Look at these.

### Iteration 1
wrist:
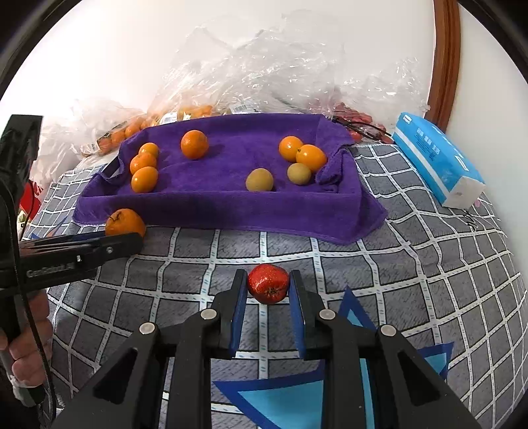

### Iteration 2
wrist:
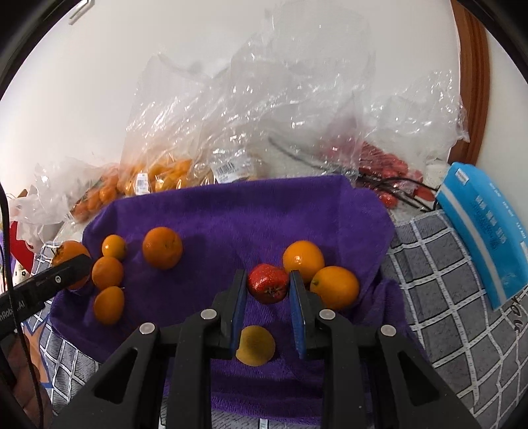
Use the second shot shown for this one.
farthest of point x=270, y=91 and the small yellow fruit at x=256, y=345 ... Point x=270, y=91.
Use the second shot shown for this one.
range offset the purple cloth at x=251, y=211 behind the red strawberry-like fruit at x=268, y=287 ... 11.6 cm.
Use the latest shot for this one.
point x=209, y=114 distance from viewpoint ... 24.3 cm.
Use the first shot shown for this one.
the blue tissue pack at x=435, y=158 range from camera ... 18.4 cm.
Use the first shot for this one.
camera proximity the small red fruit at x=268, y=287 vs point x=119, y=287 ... The small red fruit at x=268, y=287.
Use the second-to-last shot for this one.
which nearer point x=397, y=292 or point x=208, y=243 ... Point x=397, y=292.
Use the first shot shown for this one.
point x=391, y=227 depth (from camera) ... 17.3 cm.
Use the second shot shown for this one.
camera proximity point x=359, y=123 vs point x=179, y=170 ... Point x=359, y=123.
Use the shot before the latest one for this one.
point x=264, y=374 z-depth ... 10.1 cm.
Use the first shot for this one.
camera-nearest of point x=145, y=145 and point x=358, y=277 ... Point x=358, y=277.
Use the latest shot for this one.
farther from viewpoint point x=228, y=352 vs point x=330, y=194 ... Point x=330, y=194.
